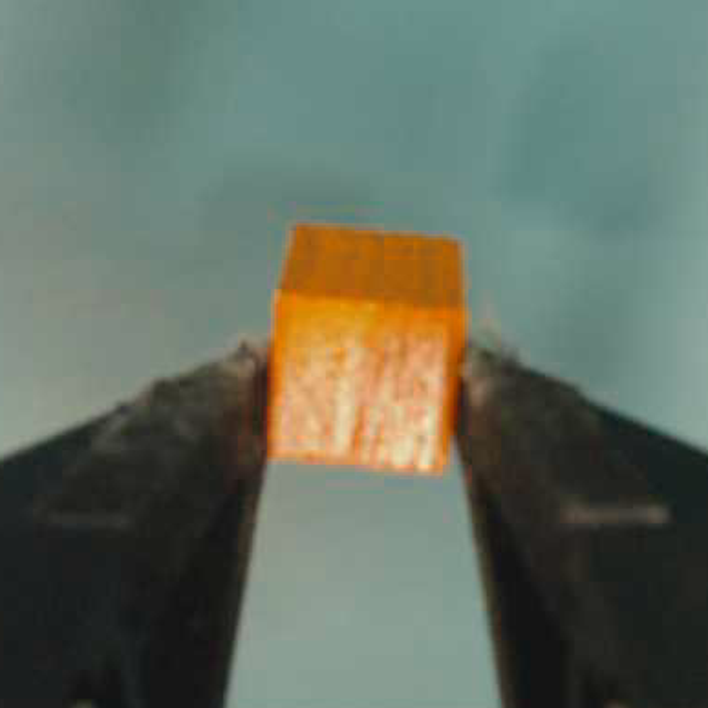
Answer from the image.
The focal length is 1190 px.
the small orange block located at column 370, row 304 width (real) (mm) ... 23
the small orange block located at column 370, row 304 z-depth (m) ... 0.141
